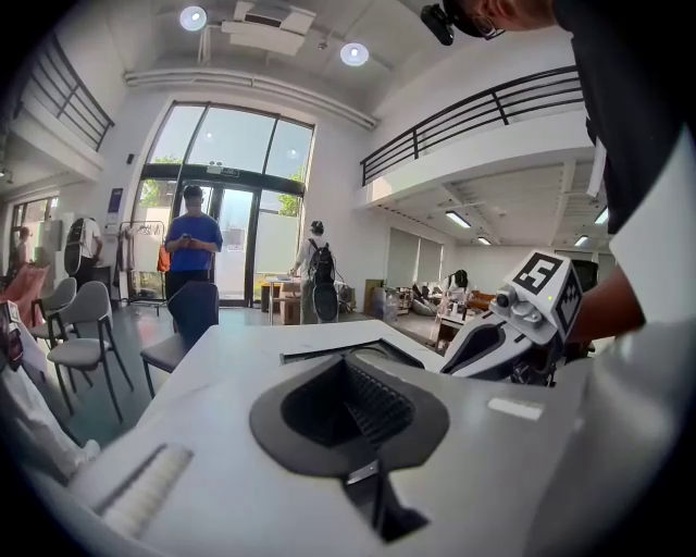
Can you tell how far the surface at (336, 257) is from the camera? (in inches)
146.5 in
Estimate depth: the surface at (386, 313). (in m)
3.869 m
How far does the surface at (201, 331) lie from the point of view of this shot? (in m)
0.861 m
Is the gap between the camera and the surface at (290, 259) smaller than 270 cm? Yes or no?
no
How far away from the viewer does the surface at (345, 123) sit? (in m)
3.399 m
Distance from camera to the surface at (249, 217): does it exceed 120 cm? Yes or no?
yes
